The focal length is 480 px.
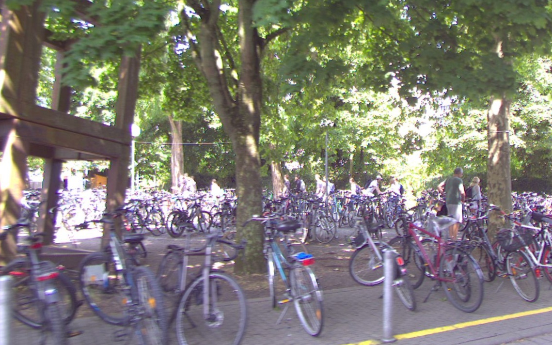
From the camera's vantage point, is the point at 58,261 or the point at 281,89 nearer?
the point at 281,89

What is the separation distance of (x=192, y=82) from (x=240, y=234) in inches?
230

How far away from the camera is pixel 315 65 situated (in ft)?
15.9

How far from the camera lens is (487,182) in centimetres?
970

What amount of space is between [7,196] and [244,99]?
146 inches

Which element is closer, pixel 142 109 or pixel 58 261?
pixel 58 261

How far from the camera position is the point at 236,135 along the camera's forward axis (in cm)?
738

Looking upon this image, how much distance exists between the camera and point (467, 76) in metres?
5.34

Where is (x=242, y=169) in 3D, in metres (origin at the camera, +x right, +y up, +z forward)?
(-0.51, 0.04, 7.40)

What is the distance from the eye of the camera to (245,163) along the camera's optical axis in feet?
24.3

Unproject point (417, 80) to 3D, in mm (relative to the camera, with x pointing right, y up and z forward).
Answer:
(2414, 1503, 8023)

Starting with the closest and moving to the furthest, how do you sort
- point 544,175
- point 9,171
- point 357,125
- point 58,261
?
point 58,261 → point 9,171 → point 357,125 → point 544,175

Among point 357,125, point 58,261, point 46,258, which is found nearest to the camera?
point 58,261

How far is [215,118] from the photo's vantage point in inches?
288

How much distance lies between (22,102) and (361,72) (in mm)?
5364

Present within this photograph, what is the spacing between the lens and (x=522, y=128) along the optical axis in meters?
22.0

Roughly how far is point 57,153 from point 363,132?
2042 cm

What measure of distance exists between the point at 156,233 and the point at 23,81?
7000mm

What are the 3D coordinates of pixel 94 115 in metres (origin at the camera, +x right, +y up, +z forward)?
(-16.21, 4.88, 43.92)

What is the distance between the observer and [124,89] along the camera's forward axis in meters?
9.03

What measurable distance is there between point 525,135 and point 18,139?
2243 cm

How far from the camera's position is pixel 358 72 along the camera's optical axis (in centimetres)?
809

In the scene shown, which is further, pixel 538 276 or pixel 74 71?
pixel 538 276
